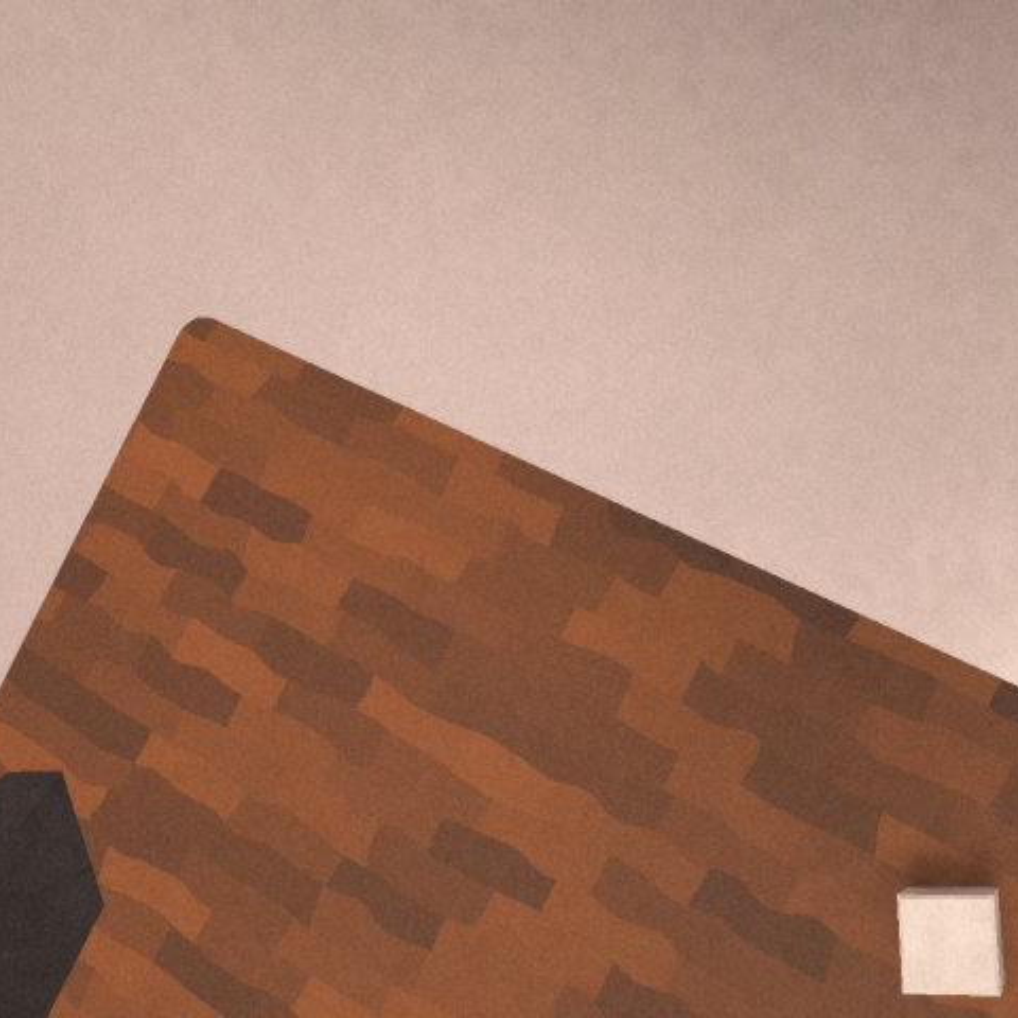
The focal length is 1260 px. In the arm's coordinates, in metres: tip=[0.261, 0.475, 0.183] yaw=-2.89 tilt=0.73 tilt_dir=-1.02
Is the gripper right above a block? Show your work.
Block: at (951, 940)
Where the gripper would land if lowered vertically: (915, 793)
Error right in the image ≈ 0.010 m
Error up in the image ≈ -0.035 m
Image right, in the arm's axes = (cos(yaw), sin(yaw)) = (cos(-2.89), sin(-2.89)) = (-0.969, -0.249)
Image up, in the arm's axes = (-sin(yaw), cos(yaw)) = (0.249, -0.969)
Move = error right · image right + error up · image up = 0.010 · (-0.969, -0.249) + (-0.035) · (0.249, -0.969) = (-0.018, 0.031) m
New position = tip + move = (0.261, 0.475) + (-0.018, 0.031) = (0.243, 0.506) m
Distance to move = √((-0.018)² + 0.031²) = 0.036 m
Lined up (within 0.02 m)? 0.036 ≥ 0.02, so no
